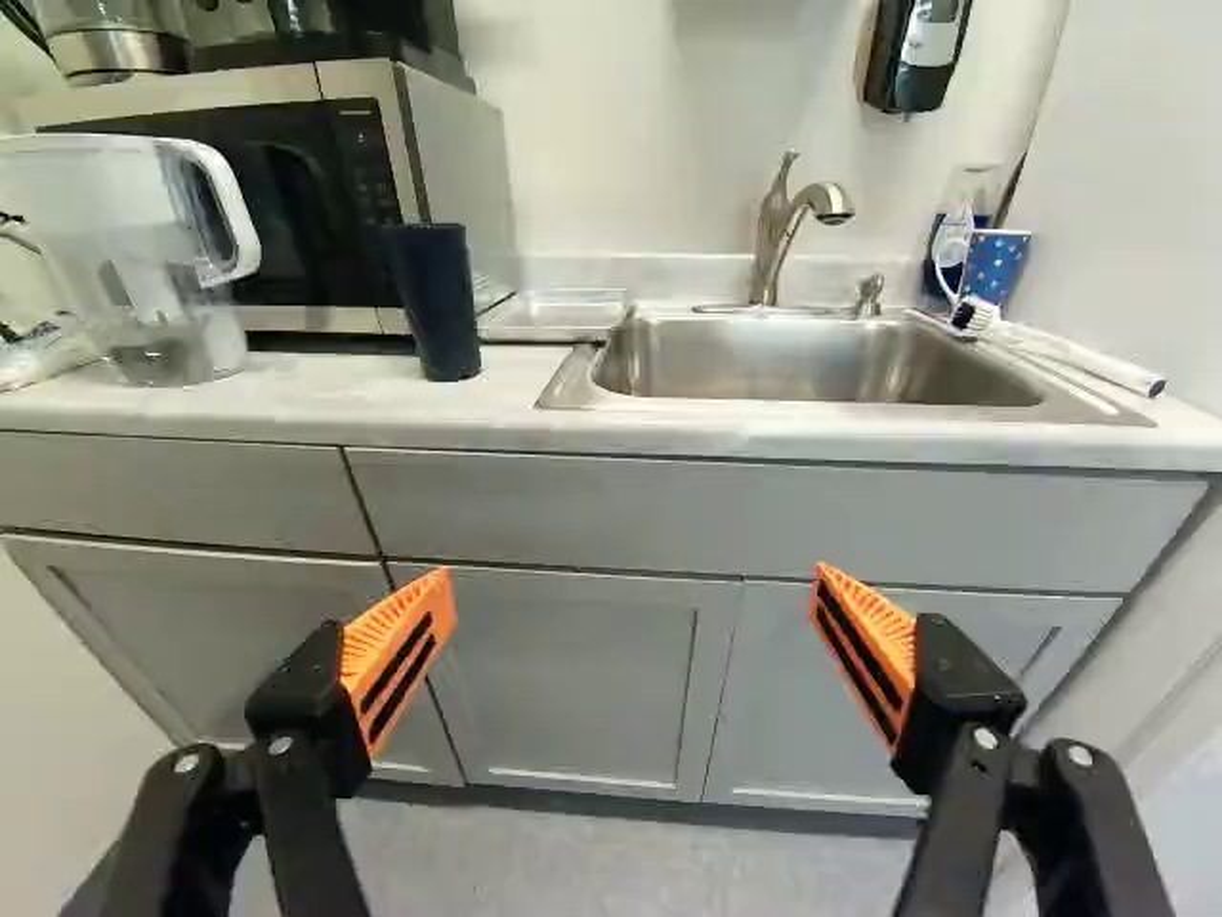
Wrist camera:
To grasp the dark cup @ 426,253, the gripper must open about 7.9 centimetres.
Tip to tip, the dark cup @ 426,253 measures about 16.8 centimetres.
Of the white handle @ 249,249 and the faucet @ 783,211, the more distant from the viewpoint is the faucet.
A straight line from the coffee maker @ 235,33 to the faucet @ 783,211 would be 80.5 centimetres long.
